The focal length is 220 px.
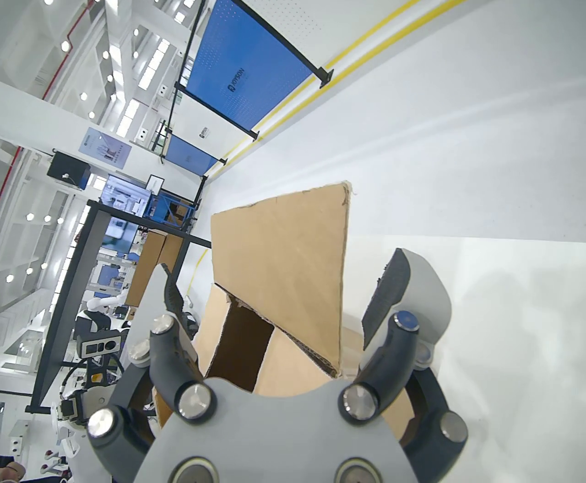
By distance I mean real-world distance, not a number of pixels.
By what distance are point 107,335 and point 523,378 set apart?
0.571 metres

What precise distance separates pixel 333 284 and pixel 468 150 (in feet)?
3.458

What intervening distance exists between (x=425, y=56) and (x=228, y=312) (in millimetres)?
1655

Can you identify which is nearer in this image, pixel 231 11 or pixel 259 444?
pixel 259 444

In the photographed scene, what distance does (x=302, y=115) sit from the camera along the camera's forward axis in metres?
2.041

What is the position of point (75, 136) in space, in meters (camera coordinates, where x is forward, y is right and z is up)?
(3.078, -3.160, 1.591)

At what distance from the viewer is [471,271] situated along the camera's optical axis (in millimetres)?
230

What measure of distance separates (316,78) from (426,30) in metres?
0.993

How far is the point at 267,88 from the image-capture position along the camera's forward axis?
214.3cm

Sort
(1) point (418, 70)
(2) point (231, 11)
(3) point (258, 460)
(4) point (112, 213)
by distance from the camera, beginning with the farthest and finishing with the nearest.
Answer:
1. (2) point (231, 11)
2. (1) point (418, 70)
3. (4) point (112, 213)
4. (3) point (258, 460)

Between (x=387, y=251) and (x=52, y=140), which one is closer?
(x=387, y=251)

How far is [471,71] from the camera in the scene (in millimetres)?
919

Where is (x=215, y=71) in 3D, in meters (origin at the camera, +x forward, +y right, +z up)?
(2.094, -0.724, 1.698)

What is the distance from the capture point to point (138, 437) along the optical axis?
0.196 feet

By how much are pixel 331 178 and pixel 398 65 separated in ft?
2.677

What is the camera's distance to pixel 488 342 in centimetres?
20.2

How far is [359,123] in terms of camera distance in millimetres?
1409

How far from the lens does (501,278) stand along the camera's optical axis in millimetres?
207

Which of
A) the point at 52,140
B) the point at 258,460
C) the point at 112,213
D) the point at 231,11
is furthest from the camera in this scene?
the point at 52,140

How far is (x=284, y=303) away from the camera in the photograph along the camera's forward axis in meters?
0.187

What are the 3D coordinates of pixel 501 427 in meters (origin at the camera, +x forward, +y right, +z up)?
(0.174, 0.185, -0.158)

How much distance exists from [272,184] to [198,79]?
57.63 inches

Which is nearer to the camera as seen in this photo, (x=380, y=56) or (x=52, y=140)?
(x=380, y=56)
